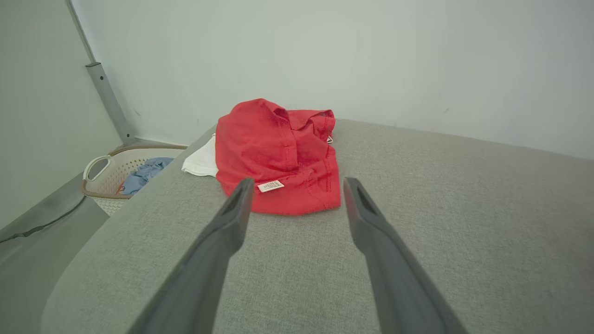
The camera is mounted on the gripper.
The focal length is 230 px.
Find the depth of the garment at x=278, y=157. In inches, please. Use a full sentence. The z-distance from the camera to the garment at x=278, y=157 is 12.3 inches.
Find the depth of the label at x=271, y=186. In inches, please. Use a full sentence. The z-distance from the camera to the label at x=271, y=186 is 10.8 inches.
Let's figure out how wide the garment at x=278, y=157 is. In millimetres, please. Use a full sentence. The span of the garment at x=278, y=157 from edge to edge is 179 millimetres.
